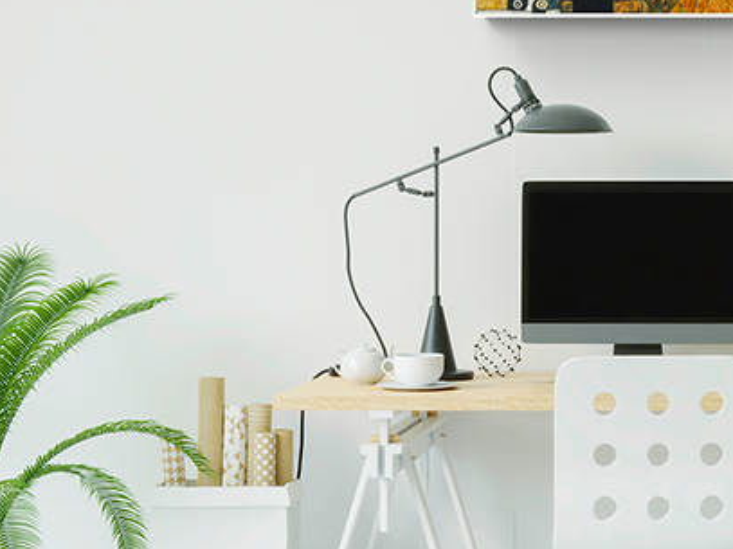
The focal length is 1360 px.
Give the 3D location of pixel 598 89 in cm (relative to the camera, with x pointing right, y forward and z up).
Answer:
(56, 328, 45)

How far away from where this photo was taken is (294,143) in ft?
11.4

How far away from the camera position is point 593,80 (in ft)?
10.8

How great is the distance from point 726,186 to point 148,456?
1591mm

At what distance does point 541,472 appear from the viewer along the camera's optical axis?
3.36 meters

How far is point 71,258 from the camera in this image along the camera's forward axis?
3621 mm

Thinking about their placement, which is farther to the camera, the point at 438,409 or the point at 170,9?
the point at 170,9

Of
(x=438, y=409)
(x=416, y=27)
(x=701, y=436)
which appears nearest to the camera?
(x=701, y=436)

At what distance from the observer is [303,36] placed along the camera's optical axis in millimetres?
3444

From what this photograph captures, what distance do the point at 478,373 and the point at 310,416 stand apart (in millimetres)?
496

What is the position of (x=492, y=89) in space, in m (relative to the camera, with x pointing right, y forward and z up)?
(0.31, 3.31, 0.45)

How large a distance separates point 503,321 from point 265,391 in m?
0.62

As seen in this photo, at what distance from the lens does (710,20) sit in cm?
319

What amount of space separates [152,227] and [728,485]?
1709mm

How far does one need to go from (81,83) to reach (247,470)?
3.47ft

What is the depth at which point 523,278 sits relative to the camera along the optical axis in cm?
318

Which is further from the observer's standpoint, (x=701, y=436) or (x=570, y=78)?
(x=570, y=78)

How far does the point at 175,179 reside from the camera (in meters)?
3.55

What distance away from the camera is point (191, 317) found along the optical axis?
3.56m

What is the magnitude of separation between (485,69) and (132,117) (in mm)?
879

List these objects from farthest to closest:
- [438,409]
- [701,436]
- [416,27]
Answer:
1. [416,27]
2. [438,409]
3. [701,436]

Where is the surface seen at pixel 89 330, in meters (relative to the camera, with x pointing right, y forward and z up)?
(-0.57, 3.18, -0.12)
